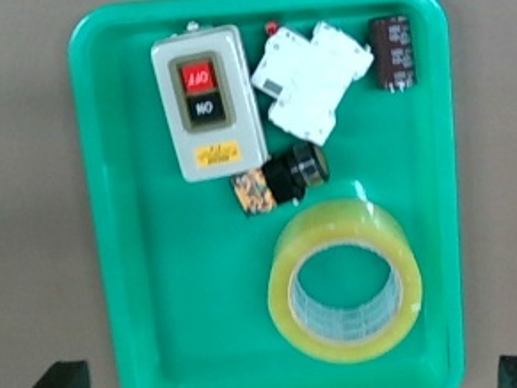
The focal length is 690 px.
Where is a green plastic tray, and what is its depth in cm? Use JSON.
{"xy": [206, 365], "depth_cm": 55.3}
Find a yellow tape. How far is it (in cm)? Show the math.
Location: (345, 335)
Opposite edges: (345, 200), (345, 362)
Apparent size = 362 - 200 = 162 px
Physical size ≈ 11.8 cm
Distance from the camera = focal length × physical size / apparent size = 690 × 11.8 / 162 = 50.3 cm
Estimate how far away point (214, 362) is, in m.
0.553
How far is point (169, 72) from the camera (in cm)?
45.5
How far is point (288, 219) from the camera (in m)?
0.532
